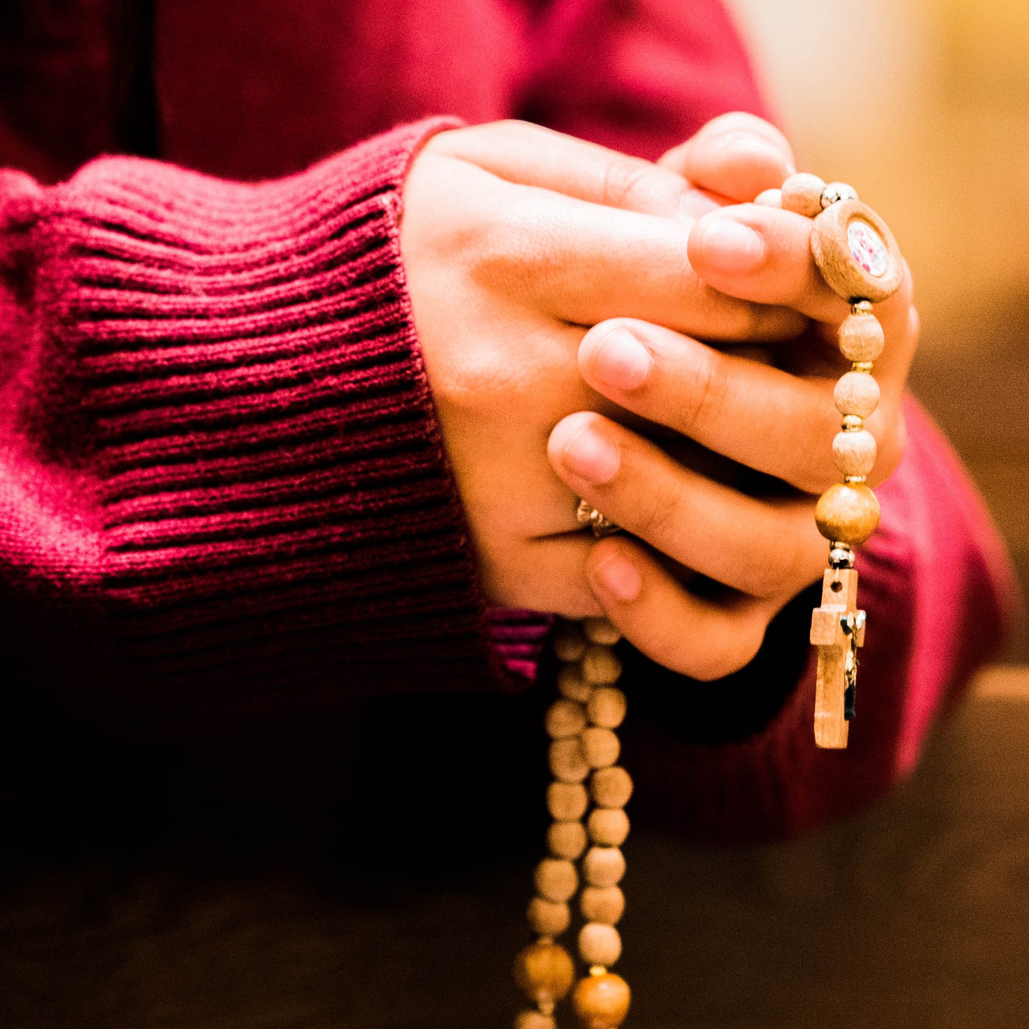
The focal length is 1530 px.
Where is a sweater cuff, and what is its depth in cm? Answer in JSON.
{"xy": [260, 432], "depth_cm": 28.9}
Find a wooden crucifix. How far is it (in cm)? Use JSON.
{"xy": [836, 654], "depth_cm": 25.9}
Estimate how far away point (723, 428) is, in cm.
27.1
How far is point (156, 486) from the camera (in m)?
0.295
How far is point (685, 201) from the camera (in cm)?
29.4
